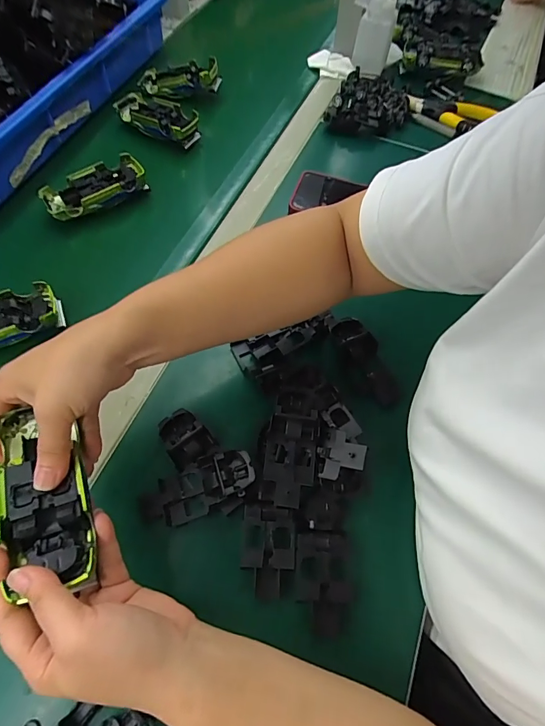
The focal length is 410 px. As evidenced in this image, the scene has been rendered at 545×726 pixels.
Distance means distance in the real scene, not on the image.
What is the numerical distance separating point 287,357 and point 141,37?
556 millimetres

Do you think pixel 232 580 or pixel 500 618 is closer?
pixel 500 618

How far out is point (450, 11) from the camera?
77.7 cm

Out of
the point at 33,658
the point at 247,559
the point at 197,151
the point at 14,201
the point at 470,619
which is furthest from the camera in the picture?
the point at 197,151

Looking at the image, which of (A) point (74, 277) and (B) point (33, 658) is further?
(A) point (74, 277)

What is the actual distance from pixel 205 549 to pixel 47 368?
19.7 cm

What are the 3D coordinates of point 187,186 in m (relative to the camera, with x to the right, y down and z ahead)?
(-0.137, -0.282, 0.644)

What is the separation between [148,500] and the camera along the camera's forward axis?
1.142ft

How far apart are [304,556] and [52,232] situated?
1.557ft

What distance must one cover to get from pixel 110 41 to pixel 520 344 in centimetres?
64.3

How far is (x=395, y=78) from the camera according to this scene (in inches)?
26.97

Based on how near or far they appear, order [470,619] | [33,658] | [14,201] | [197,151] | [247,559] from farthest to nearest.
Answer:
[197,151]
[14,201]
[247,559]
[470,619]
[33,658]

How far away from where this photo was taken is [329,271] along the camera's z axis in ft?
1.082

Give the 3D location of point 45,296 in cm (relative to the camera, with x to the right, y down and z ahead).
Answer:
(-24.8, -7.3, 43.4)

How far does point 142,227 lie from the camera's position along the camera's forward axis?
55.8 centimetres

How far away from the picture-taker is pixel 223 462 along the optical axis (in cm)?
35.4

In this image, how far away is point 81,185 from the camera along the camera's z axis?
50.0cm

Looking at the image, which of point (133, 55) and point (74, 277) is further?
point (133, 55)

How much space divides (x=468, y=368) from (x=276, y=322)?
0.484 feet

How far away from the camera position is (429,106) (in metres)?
0.637

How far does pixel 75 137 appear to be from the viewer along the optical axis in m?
0.587

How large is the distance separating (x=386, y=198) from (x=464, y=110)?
497mm

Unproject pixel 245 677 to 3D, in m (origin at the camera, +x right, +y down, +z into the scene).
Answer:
(-0.016, 0.185, 0.239)
